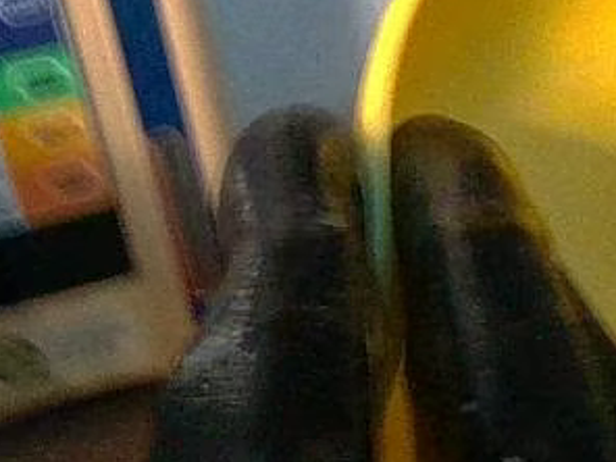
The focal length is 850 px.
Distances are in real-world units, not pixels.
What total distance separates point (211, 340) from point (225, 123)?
0.260m

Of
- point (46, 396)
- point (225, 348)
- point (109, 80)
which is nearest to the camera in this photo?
point (225, 348)

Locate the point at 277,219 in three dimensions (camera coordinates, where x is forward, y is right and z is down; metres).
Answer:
(0.077, -0.003, -0.001)

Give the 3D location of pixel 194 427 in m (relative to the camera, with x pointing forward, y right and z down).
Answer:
(0.061, -0.008, 0.013)

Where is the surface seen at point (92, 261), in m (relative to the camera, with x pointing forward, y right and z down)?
(0.318, -0.080, 0.010)

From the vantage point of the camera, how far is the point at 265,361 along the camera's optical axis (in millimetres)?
63

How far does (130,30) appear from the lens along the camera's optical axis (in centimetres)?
29.6

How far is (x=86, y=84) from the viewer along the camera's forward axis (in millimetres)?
298

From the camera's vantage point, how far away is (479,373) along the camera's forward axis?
0.206 ft

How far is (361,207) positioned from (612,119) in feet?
0.264

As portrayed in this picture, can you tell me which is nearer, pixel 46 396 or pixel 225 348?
pixel 225 348

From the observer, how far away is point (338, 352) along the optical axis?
6.3cm

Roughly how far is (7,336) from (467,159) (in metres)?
0.271

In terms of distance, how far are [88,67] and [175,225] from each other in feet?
0.220

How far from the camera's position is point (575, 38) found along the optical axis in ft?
0.462

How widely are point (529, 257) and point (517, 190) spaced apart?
0.047 ft

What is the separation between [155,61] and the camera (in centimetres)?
30.1

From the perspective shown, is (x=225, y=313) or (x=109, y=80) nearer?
(x=225, y=313)

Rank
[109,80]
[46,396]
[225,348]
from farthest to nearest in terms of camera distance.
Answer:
[46,396] → [109,80] → [225,348]

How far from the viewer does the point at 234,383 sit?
6.2 cm

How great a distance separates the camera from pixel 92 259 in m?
0.318

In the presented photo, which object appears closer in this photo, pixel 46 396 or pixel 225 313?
pixel 225 313

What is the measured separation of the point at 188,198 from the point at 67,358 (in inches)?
3.01
